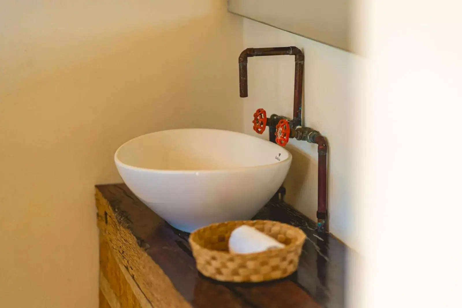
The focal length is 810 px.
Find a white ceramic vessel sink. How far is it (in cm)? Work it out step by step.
Location: (202, 174)
Opposite edges: (119, 171), (285, 177)
Span in pixels = √((285 - 119)² + (177 - 171)²) = 166 px
Physical span ≈ 37.3 cm
Distance = focal length · physical span / span in pixels = 810 · 37.3 / 166 = 182.0 cm
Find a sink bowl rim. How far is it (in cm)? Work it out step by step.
Location: (203, 171)
Opposite edges: (114, 157), (291, 155)
Span in pixels = √((291 - 114)² + (157 - 155)²) = 177 px
Physical span ≈ 38.5 cm
Distance = focal length · physical span / span in pixels = 810 · 38.5 / 177 = 176.2 cm
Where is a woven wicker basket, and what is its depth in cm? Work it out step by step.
Location: (248, 263)
Opposite edges: (193, 253), (301, 250)
Span in pixels = √((301 - 193)² + (253 - 250)²) = 108 px
Physical span ≈ 21.3 cm
Distance = focal length · physical span / span in pixels = 810 · 21.3 / 108 = 159.8 cm
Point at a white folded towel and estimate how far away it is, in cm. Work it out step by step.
Location: (251, 241)
Opposite edges: (229, 239), (285, 245)
Span in pixels = √((285 - 229)² + (245 - 239)²) = 56 px
Physical span ≈ 11.0 cm
Distance = focal length · physical span / span in pixels = 810 · 11.0 / 56 = 159.1 cm
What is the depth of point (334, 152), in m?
1.82
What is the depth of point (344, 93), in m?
1.77
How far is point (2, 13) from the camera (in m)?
2.11
